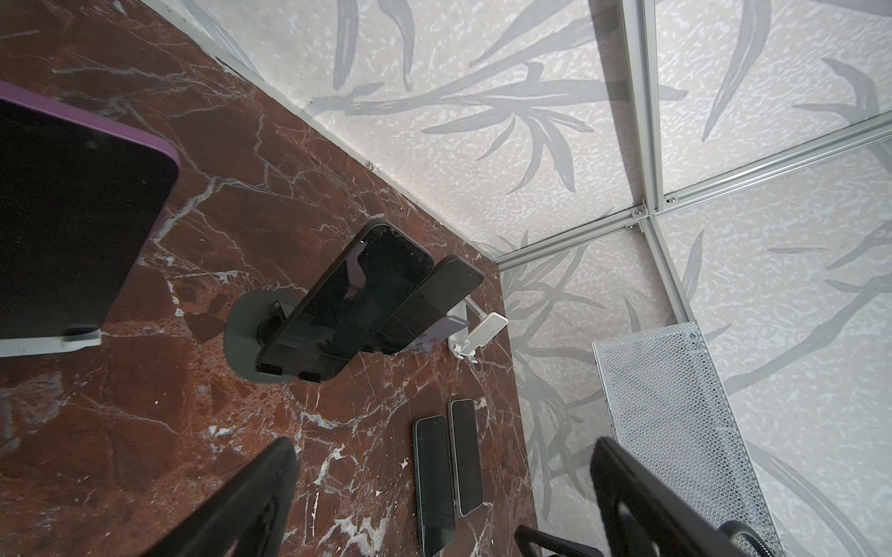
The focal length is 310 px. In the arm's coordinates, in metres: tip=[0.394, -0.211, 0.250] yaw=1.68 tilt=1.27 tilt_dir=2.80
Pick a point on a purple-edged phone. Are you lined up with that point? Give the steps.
Purple-edged phone: at (72, 217)
Where the gripper would land if it went straight down: (145, 478)
Gap right in the image ~ -0.094 m
Gap up in the image ~ 0.085 m
Image right, in the arm's axes = (cos(yaw), sin(yaw)) = (cos(1.68), sin(1.68)) = (-0.109, 0.994)
Image up, in the arm's axes = (-sin(yaw), cos(yaw)) = (-0.994, -0.109)
Move = gap right * image right + gap up * image up = -0.094 * (-0.109, 0.994) + 0.085 * (-0.994, -0.109) = (-0.074, -0.103) m
Target = tip + move = (0.394, -0.211) + (-0.074, -0.103) = (0.320, -0.314) m
Distance to move = sqrt((-0.074)**2 + (-0.103)**2) = 0.127 m
Lined up (within 0.02 m)? 0.127 >= 0.02, so no
